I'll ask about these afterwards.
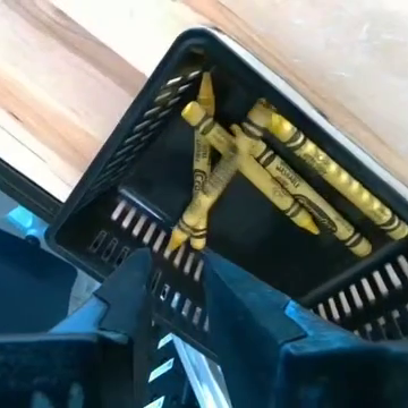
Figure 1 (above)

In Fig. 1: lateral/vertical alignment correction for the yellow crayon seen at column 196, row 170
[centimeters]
1.1 centimetres to the right / 0.8 centimetres up
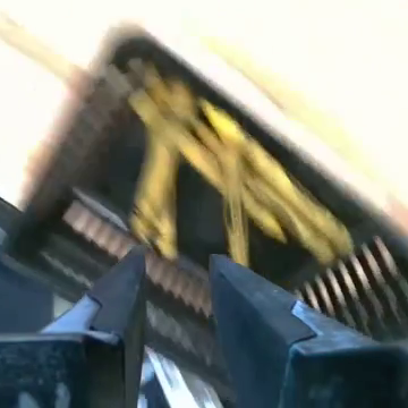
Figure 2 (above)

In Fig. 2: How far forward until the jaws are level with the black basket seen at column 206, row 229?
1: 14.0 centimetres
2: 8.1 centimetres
2
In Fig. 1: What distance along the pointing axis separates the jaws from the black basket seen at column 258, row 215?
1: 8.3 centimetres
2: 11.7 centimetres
1
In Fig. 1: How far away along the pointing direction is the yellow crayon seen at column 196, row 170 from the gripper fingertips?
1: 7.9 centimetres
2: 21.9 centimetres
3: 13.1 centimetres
1
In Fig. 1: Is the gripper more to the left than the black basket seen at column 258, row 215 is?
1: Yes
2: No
1
